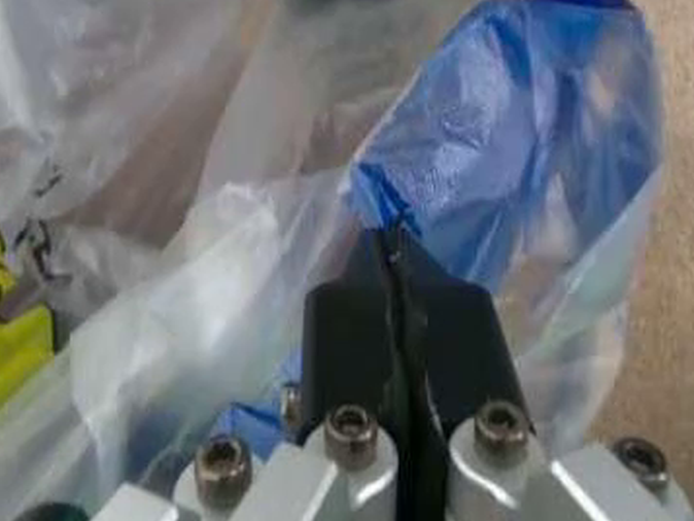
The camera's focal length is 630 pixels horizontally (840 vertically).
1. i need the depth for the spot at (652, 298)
49.7 centimetres or so.
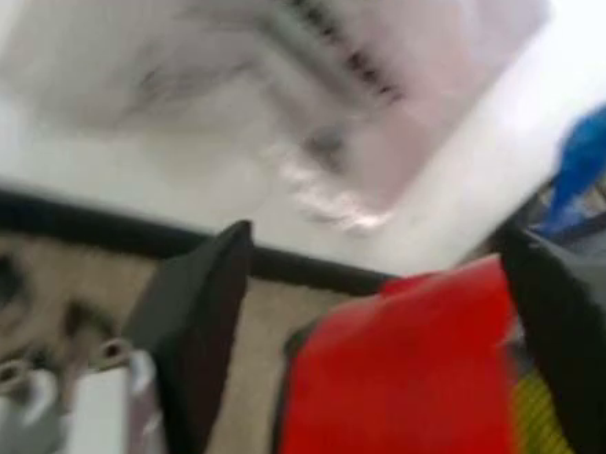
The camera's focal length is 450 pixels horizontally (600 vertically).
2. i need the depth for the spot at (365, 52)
36.1 centimetres or so.
